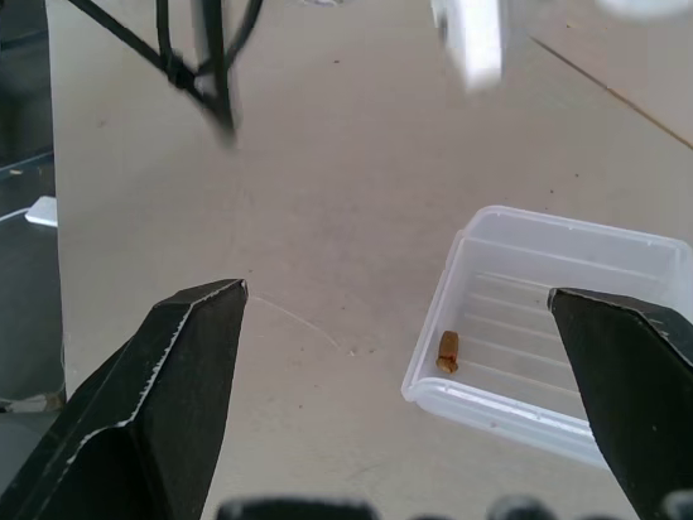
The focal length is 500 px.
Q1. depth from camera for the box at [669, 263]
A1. Maybe 23.2 centimetres.

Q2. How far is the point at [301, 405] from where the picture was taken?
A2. 24.8 centimetres.

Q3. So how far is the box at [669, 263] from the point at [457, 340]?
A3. I get 10.7 centimetres.

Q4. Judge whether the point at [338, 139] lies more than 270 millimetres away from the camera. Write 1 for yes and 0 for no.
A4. 1

